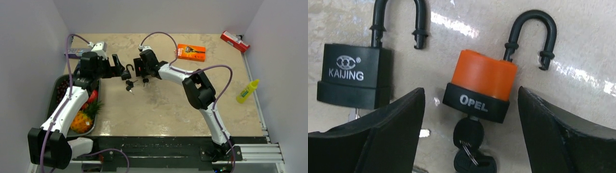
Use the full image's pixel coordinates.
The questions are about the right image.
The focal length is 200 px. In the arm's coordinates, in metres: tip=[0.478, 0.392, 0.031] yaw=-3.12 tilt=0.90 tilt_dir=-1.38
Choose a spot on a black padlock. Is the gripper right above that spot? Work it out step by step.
Black padlock: at (354, 77)
Spot straight below the gripper: (471, 91)
Gap right in the picture ≈ -0.086 m
Gap up in the picture ≈ 0.010 m
Picture right, in the arm's axes = (cos(yaw), sin(yaw)) = (cos(-3.12), sin(-3.12)) = (-1.000, -0.022)
Picture up, in the arm's axes = (-sin(yaw), cos(yaw)) = (0.022, -1.000)
Move = gap right × picture right + gap up × picture up = -0.086 × (-1.000, -0.022) + 0.010 × (0.022, -1.000) = (0.086, -0.008) m
Goal = tip + move = (0.478, 0.392) + (0.086, -0.008) = (0.564, 0.384) m
Length of the move = √(0.086² + (-0.008)²) = 0.086 m
Lined up (within 0.02 m)? 0.086 ≥ 0.02, so no
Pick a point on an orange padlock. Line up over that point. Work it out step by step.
Orange padlock: at (482, 82)
Spot straight below the gripper: (471, 91)
Gap right in the picture ≈ 0.011 m
Gap up in the picture ≈ 0.008 m
Picture right, in the arm's axes = (cos(yaw), sin(yaw)) = (cos(-3.12), sin(-3.12)) = (-1.000, -0.022)
Picture up, in the arm's axes = (-sin(yaw), cos(yaw)) = (0.022, -1.000)
Move = gap right × picture right + gap up × picture up = 0.011 × (-1.000, -0.022) + 0.008 × (0.022, -1.000) = (-0.011, -0.008) m
Goal = tip + move = (0.478, 0.392) + (-0.011, -0.008) = (0.467, 0.384) m
Length of the move = √((-0.011)² + (-0.008)²) = 0.014 m
Lined up already (within 0.02 m)? 0.014 < 0.02, so yes
